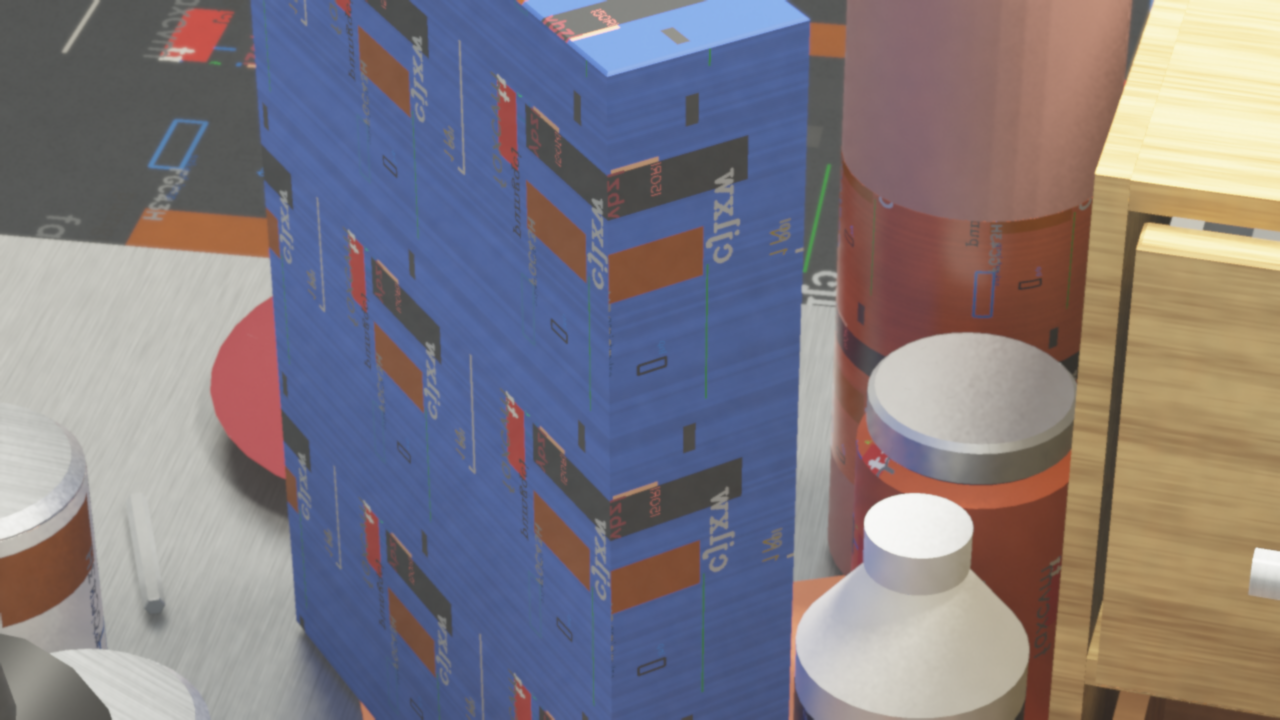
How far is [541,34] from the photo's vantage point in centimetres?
82.1

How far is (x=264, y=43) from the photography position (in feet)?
3.26

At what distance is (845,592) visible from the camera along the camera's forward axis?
94.9 centimetres

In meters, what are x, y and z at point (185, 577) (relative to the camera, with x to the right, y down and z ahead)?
(-0.155, 0.074, 1.145)

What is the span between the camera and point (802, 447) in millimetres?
1209

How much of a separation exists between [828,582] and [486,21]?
34.8cm

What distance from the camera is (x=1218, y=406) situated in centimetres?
79.7

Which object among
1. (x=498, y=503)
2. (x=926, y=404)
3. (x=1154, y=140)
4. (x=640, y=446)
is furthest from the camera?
(x=926, y=404)

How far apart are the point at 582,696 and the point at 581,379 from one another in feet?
0.35

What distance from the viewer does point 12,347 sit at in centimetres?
126.4

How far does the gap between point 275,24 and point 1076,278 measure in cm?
26.8

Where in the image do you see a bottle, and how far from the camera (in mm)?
[911,628], 932 mm

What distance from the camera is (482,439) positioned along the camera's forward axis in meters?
0.93

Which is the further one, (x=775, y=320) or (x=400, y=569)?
(x=400, y=569)

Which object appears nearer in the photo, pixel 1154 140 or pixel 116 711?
pixel 1154 140

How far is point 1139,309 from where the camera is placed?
789 mm

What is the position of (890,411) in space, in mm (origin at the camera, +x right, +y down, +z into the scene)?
(75, 15, 1004)

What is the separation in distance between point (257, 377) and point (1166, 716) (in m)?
0.40
